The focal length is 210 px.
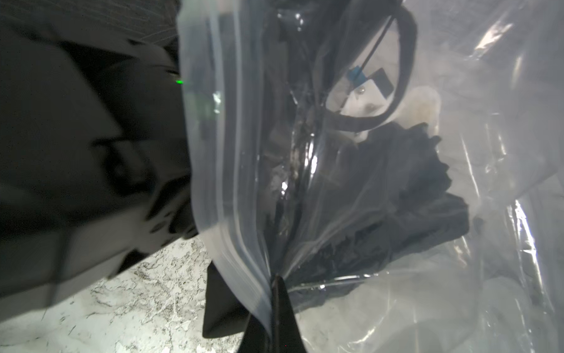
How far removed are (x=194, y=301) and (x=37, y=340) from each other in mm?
162

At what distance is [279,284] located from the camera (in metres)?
0.09

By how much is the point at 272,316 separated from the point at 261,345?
0.035 feet

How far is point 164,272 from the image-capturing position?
250 mm

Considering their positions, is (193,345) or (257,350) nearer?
(257,350)

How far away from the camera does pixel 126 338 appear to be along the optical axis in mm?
226

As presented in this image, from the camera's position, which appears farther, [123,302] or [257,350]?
[123,302]

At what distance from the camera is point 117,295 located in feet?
0.77

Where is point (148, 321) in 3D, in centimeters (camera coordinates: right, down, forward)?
(-15.2, 15.3, 23.3)

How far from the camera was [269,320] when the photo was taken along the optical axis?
0.229 ft

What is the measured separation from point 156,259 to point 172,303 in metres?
0.05

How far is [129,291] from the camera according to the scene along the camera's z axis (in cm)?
23.8

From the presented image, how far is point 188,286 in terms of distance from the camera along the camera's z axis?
249mm

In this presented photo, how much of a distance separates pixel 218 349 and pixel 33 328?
0.20 meters

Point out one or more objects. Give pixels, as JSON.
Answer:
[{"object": "shirt", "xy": [400, 201]}]

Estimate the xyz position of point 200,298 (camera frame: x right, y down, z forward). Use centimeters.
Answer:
(-9.9, 13.5, 24.8)

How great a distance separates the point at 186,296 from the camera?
0.25 m
